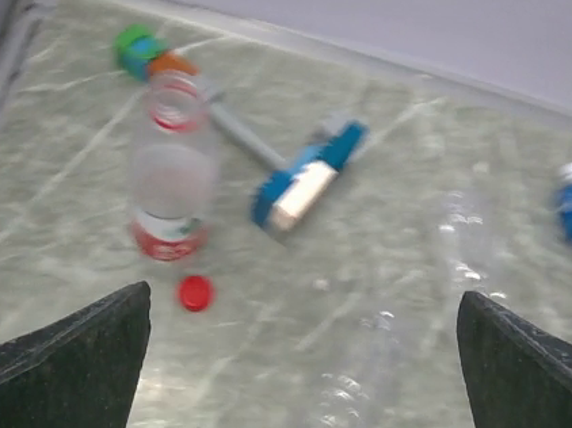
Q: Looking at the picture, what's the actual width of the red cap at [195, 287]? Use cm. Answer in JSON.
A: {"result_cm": 3.0}
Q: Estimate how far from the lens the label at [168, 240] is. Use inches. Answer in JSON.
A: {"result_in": 15.6}
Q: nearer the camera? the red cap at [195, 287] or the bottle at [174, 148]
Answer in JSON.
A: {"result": "bottle"}
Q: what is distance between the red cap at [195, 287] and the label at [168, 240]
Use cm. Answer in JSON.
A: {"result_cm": 8.9}
